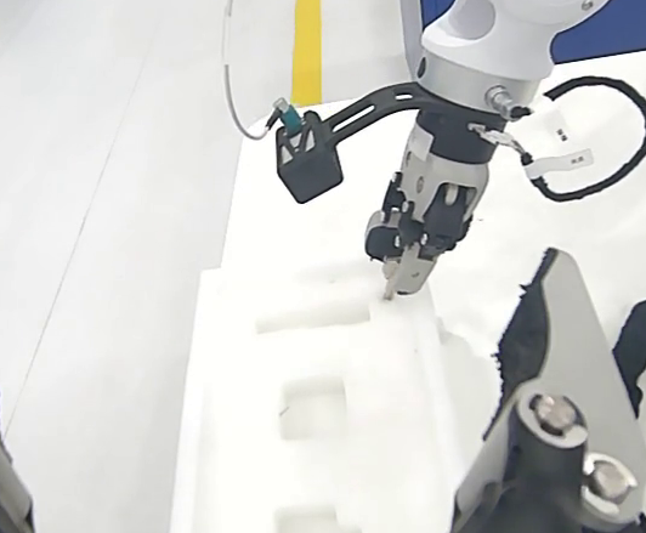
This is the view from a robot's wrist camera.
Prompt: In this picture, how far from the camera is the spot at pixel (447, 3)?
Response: Somewhere near 118.0 cm.

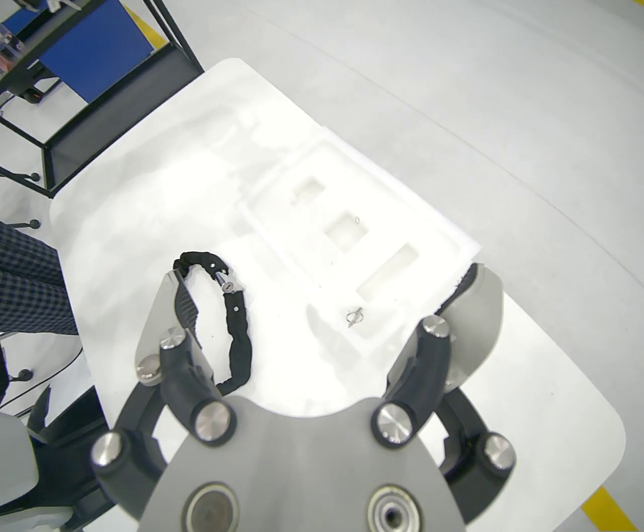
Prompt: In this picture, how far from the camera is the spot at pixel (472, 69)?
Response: Somewhere near 117.3 cm.

